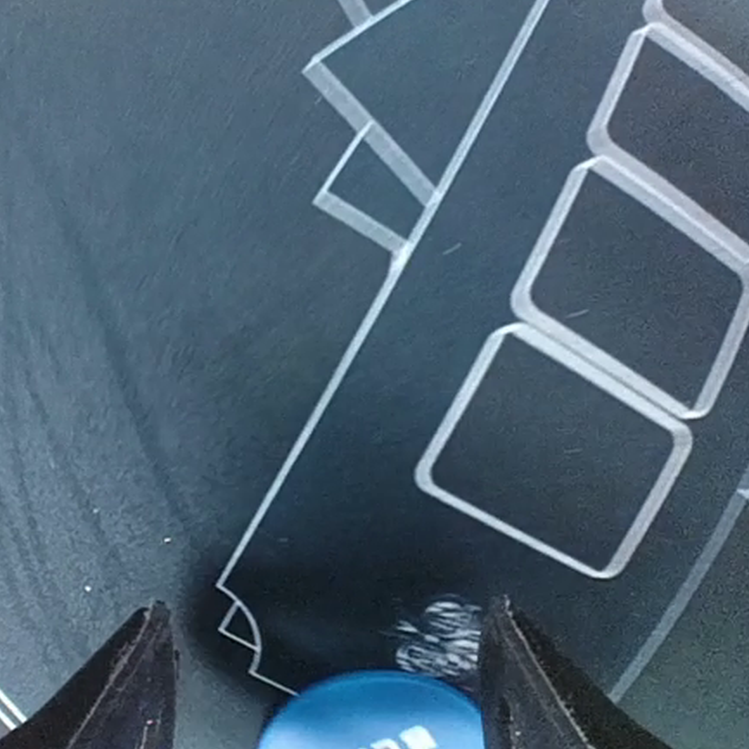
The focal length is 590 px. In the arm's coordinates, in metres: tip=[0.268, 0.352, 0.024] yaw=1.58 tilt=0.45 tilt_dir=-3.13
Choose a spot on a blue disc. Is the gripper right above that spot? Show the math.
Blue disc: pixel (364, 710)
Spot straight below the gripper: (329, 618)
Offset right in the picture: about 0.007 m
Offset up in the picture: about -0.018 m
Picture right, in the arm's axes = (cos(yaw), sin(yaw)) = (cos(1.58), sin(1.58)) = (-0.009, 1.000)
Picture up, in the arm's axes = (-sin(yaw), cos(yaw)) = (-1.000, -0.009)
Move = offset right * picture right + offset up * picture up = 0.007 * (-0.009, 1.000) + (-0.018) * (-1.000, -0.009) = (0.018, 0.007) m
Goal = tip + move = (0.268, 0.352) + (0.018, 0.007) = (0.286, 0.359) m
Distance to move = sqrt(0.018^2 + 0.007^2) = 0.019 m
Lined up (within 0.02 m)? 0.019 < 0.02, so yes
